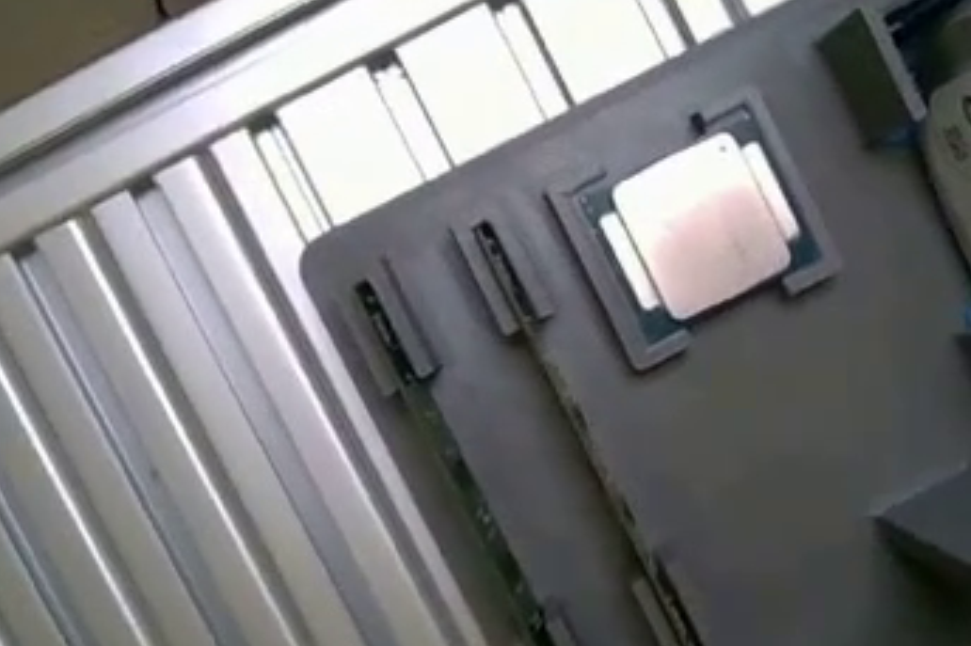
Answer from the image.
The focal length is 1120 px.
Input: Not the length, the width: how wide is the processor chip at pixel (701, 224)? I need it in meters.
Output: 0.05 meters
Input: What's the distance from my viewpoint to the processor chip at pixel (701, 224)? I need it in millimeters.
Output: 304 millimeters
